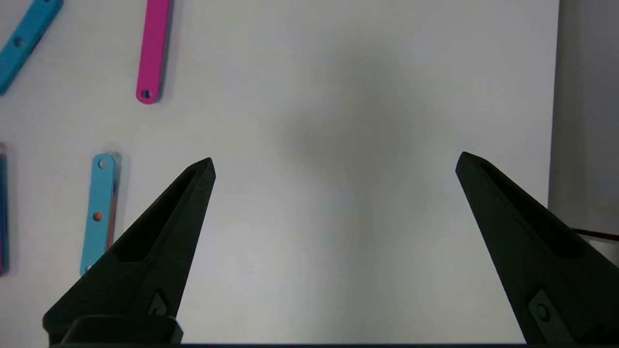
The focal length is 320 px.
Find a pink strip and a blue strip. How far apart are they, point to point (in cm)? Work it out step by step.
Pink strip: at (149, 81), depth ≈ 29.5 cm
Blue strip: at (104, 162), depth ≈ 30.0 cm
Gap across the image ≈ 8.9 cm
Depth gap = 30.0 - 29.5 = 0.5 cm
Straight-line distance = sqrt(gap across the image^2 + depth gap^2) = sqrt(8.9^2 + 0.5^2) = 8.9 cm
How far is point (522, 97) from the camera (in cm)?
32.2
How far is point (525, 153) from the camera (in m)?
0.32
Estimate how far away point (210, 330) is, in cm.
30.6
